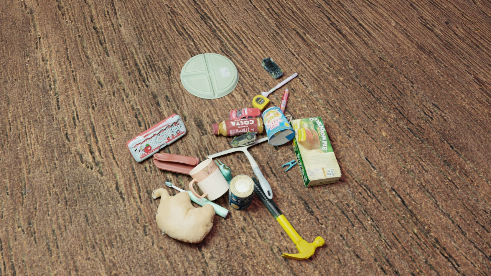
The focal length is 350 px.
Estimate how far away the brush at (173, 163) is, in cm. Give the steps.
Edges: (153, 156), (198, 163)
Real span across the line of sight ≈ 14.8 cm
Span in pixels = √((198 − 153)² + (163 − 156)²) = 46 px
Distance = focal length × real span / span in pixels = 350 × 14.8 / 46 = 112.6 cm
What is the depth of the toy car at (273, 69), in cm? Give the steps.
Edges: (263, 58), (280, 77)
Real span across the line of sight ≈ 10.1 cm
Span in pixels = √((280 − 263)² + (77 − 58)²) = 25 px
Distance = focal length × real span / span in pixels = 350 × 10.1 / 25 = 141.4 cm
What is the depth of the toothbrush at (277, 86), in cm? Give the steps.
Edges: (262, 95), (297, 75)
Real span across the line of sight ≈ 16.0 cm
Span in pixels = √((297 − 262)² + (95 − 75)²) = 40 px
Distance = focal length × real span / span in pixels = 350 × 16.0 / 40 = 140.0 cm
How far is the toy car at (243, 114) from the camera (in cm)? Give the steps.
Edges: (229, 114), (260, 111)
Real span across the line of sight ≈ 11.5 cm
Span in pixels = √((260 − 229)² + (114 − 111)²) = 31 px
Distance = focal length × real span / span in pixels = 350 × 11.5 / 31 = 129.8 cm
